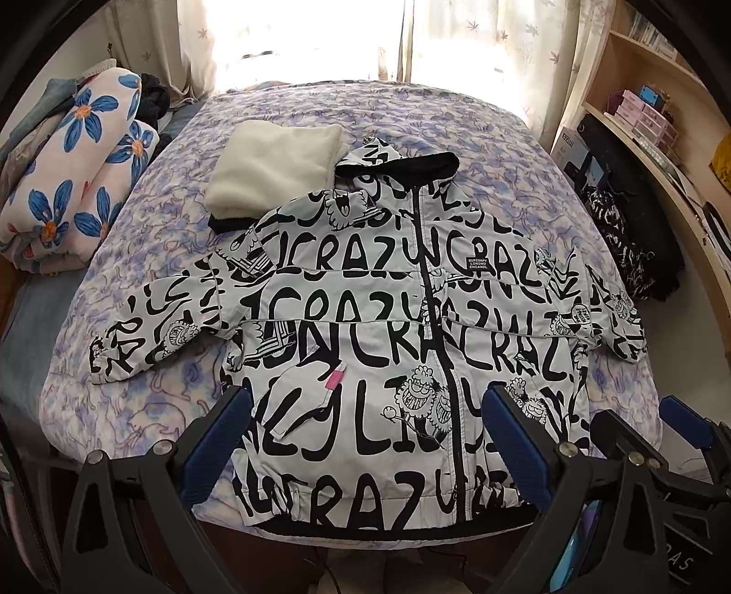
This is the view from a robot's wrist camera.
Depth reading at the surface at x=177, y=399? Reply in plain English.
I'd estimate 369 mm.
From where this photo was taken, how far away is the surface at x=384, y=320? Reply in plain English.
Its depth is about 457 mm.
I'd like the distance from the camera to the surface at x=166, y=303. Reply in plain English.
The camera is 443 mm from the surface at x=166, y=303.
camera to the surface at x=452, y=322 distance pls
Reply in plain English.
Around 461 mm.
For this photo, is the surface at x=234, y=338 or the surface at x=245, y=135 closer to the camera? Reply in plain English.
The surface at x=234, y=338 sits closer.
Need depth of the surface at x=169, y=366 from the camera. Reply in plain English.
I'd say 396 mm.
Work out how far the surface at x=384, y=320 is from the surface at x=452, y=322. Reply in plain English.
The distance is about 116 mm.
